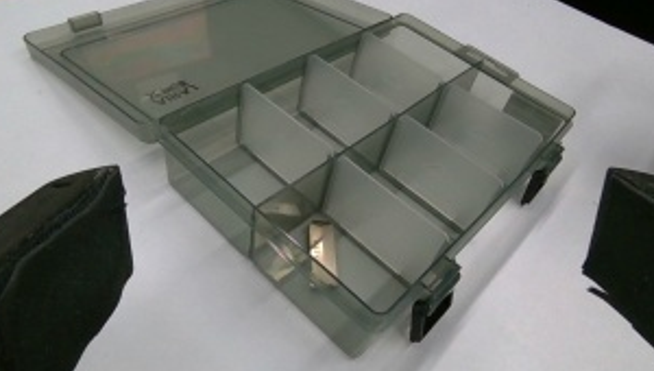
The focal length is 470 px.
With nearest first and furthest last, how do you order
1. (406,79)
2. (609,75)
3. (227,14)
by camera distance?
(406,79) < (227,14) < (609,75)

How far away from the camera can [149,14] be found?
330 millimetres

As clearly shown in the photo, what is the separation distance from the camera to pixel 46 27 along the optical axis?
28.8 cm

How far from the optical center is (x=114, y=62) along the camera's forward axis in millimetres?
288

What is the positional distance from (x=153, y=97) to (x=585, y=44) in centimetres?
39.7

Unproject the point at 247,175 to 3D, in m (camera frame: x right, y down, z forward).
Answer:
(-0.042, -0.005, 0.250)

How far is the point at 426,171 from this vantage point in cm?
24.8

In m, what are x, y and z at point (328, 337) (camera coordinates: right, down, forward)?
(0.000, 0.063, 0.197)

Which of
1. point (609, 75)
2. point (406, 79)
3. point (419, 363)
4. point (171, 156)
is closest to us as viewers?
point (419, 363)

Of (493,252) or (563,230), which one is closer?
(493,252)

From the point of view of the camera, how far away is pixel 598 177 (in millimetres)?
306

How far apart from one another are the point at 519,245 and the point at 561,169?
0.272 feet

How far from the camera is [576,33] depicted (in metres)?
0.455

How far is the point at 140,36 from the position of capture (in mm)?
313

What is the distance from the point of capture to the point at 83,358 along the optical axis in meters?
0.175

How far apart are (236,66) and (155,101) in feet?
0.245

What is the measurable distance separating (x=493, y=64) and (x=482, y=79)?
1.7 centimetres

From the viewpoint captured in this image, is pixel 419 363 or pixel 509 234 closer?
pixel 419 363

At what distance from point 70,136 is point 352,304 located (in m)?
0.179

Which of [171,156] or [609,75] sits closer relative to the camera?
[171,156]

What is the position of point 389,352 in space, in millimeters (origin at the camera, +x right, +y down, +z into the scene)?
(26, 70, 199)

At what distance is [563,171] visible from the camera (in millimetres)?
304

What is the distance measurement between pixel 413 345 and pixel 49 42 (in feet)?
0.892
